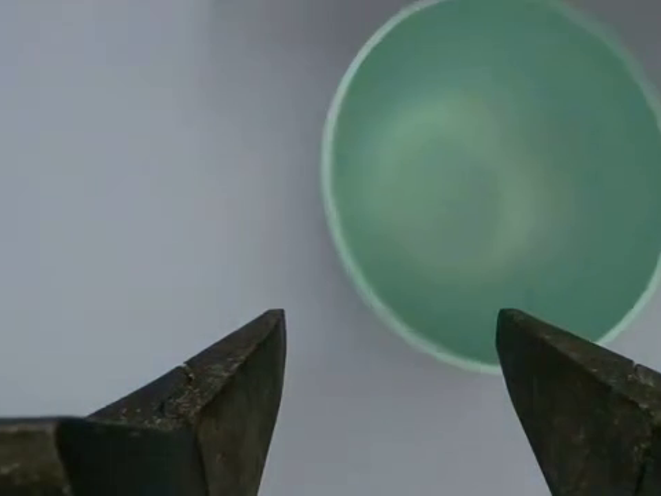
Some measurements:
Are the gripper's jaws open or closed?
Open
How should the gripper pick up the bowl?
Put one jaw inside the bowl and one outside, then gently pinch the rim and lift it slowly.
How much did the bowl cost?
The photo doesn't show the bowl's price, so I can't tell.
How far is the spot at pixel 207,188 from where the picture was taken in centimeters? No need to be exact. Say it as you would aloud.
Twenty-three centimetres.
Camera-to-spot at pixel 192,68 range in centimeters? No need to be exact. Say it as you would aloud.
Twenty-three centimetres.
